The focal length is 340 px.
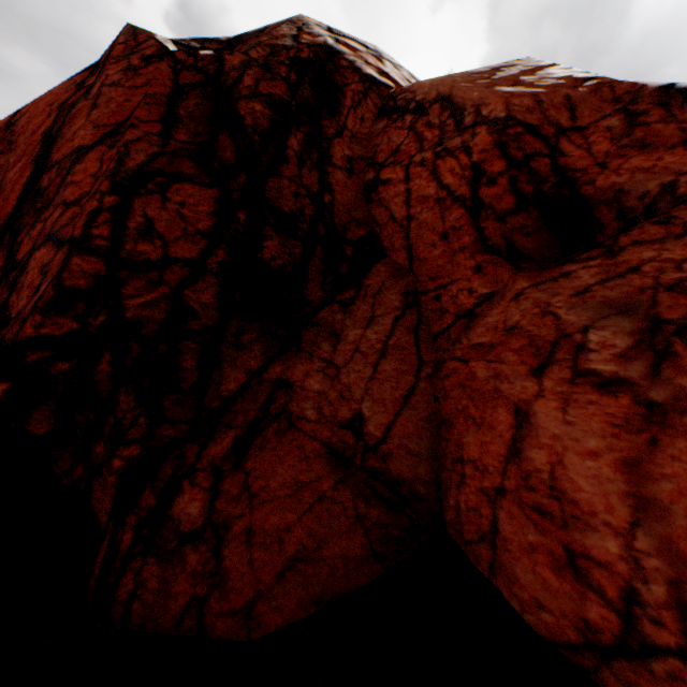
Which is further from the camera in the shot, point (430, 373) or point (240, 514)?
point (430, 373)

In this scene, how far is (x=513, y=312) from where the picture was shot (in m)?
4.65

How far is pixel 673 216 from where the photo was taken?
4.09 meters

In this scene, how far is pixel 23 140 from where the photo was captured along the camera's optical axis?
8.26 meters

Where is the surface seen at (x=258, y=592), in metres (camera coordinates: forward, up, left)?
(3.64, -2.63, 0.90)

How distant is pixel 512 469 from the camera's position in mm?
3748

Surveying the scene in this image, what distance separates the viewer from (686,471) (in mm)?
2832

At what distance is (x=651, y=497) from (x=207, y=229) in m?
6.41

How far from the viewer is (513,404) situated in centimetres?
402

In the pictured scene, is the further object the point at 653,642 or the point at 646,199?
the point at 646,199

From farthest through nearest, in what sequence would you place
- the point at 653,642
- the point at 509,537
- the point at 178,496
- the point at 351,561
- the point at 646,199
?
the point at 646,199
the point at 178,496
the point at 351,561
the point at 509,537
the point at 653,642

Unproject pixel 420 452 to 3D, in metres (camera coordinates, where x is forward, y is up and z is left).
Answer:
(4.78, -1.52, -1.07)

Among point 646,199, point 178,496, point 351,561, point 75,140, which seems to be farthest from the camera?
point 75,140

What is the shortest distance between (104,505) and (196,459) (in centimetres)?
124

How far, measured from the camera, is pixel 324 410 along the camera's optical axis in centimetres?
507

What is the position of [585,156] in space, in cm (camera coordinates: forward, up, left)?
(520, 283, -366)

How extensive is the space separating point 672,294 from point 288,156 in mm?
6336

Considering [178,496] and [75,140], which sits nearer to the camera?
[178,496]

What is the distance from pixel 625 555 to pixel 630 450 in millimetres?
882

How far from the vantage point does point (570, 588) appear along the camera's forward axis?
2951mm

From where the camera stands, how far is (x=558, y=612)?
2957mm

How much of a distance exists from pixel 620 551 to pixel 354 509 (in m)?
2.62

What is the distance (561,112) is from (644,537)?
5.98m
